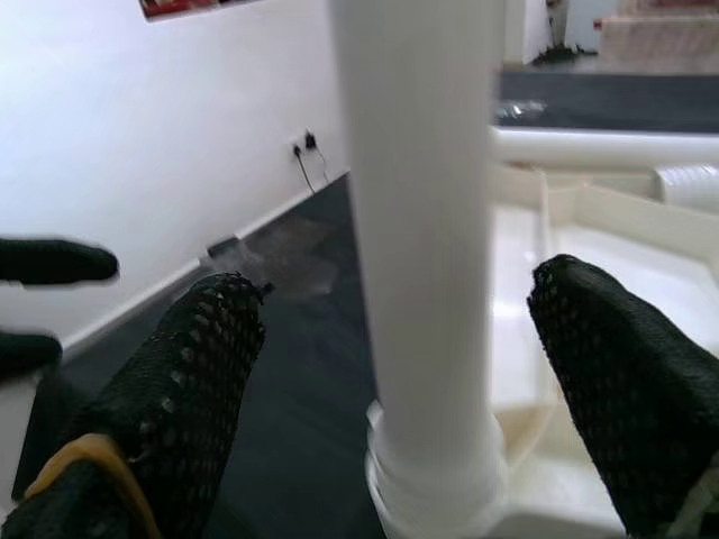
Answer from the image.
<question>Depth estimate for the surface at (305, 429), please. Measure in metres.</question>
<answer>0.226 metres</answer>
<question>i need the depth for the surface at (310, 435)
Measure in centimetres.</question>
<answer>22.3 centimetres</answer>
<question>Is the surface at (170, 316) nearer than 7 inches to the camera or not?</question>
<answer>yes</answer>
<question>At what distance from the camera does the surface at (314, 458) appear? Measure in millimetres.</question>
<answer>213 millimetres</answer>
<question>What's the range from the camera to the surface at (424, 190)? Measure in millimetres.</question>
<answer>103 millimetres</answer>
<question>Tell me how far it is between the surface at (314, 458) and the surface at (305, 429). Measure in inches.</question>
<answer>0.7 inches</answer>
